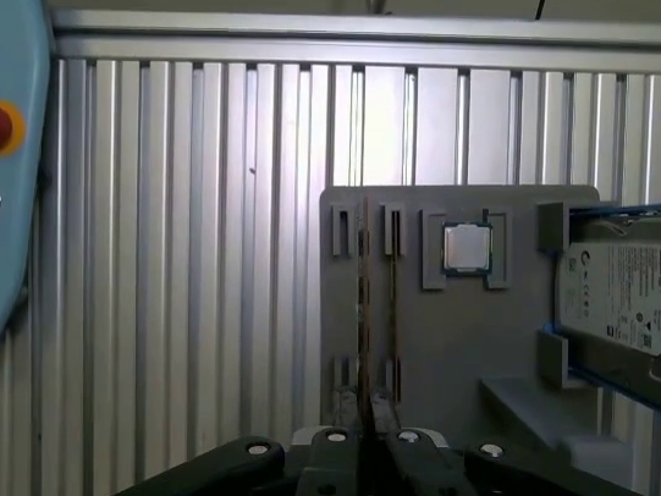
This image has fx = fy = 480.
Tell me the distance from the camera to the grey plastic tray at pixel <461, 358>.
354 millimetres
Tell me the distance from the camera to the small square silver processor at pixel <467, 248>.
341 millimetres
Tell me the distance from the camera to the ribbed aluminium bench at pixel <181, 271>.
357 millimetres
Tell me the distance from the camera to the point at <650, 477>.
366 millimetres
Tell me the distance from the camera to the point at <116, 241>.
356 millimetres
